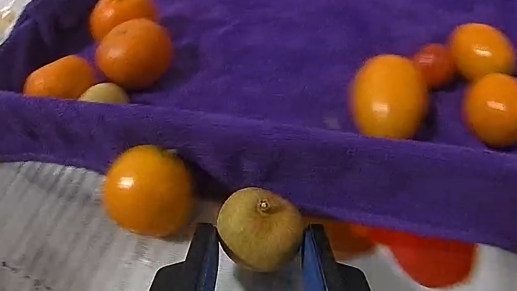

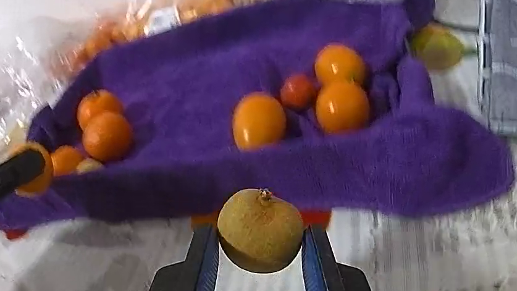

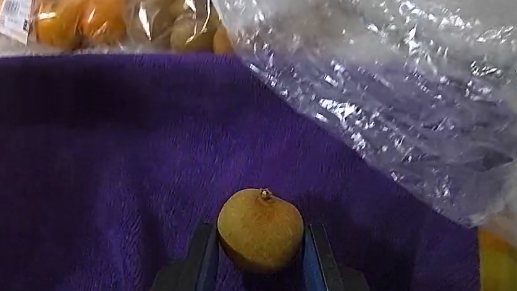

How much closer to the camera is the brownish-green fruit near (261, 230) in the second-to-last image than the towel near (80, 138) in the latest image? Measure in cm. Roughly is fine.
6cm
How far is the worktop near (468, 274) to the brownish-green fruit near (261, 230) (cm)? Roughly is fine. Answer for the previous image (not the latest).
10cm
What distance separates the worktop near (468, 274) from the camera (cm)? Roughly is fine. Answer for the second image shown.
14cm
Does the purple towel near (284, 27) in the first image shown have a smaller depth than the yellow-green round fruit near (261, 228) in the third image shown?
no
